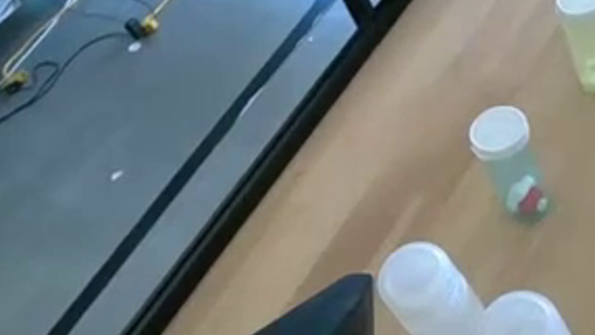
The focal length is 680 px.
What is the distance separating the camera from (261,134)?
214.4cm

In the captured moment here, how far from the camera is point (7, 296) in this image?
7.277ft

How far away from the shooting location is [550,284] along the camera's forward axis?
0.972 ft

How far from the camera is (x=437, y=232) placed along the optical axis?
13.68 inches

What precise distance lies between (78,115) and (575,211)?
101.79 inches

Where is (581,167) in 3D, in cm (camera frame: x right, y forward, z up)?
(14.6, 32.6, 0.1)

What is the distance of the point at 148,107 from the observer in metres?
2.54

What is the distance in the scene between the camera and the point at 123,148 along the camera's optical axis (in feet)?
8.02

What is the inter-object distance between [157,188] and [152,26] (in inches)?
36.62

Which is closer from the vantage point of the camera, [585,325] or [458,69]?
[585,325]

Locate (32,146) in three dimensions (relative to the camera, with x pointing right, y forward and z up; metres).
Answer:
(-0.934, 2.728, 0.069)

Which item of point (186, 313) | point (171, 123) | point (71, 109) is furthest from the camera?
point (71, 109)

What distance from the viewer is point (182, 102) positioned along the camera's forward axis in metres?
2.46

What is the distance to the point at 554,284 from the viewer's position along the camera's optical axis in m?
0.29

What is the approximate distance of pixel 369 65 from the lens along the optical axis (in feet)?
2.29

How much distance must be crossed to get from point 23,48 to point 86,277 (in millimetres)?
1557

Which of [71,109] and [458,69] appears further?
[71,109]

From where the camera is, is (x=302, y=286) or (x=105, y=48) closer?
(x=302, y=286)

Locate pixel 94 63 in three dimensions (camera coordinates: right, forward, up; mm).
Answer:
(-769, 2918, 405)

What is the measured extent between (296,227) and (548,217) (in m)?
0.31

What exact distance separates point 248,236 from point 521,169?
357 millimetres

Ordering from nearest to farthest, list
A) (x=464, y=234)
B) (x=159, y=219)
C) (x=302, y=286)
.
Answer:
(x=464, y=234) → (x=302, y=286) → (x=159, y=219)

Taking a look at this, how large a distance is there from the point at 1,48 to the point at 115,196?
57.25 inches
